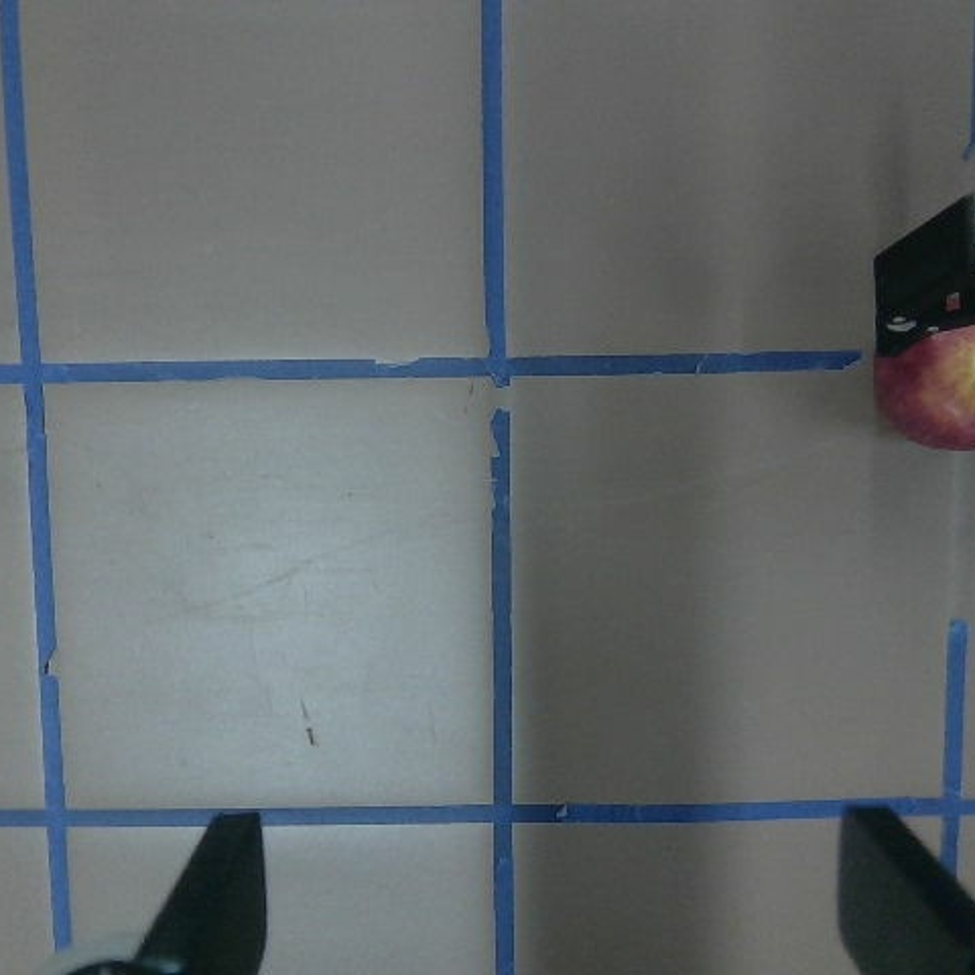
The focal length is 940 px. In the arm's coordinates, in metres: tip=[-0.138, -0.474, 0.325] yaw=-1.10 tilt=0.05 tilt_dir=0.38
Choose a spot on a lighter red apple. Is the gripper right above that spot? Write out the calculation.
Lighter red apple: at (969, 386)
Going straight down, the gripper lands at: (499, 563)
Gap right in the picture ≈ 0.209 m
Gap up in the picture ≈ 0.083 m
Picture right, in the arm's axes = (cos(yaw), sin(yaw)) = (cos(-1.10), sin(-1.10)) = (0.454, -0.891)
Picture up, in the arm's axes = (-sin(yaw), cos(yaw)) = (0.891, 0.454)
Move = gap right × picture right + gap up × picture up = 0.209 × (0.454, -0.891) + 0.083 × (0.891, 0.454) = (0.169, -0.149) m
New position = tip + move = (-0.138, -0.474) + (0.169, -0.149) = (0.031, -0.623) m
Distance to move = √(0.169² + (-0.149)²) = 0.225 m
Lined up (within 0.02 m)? 0.225 ≥ 0.02, so no
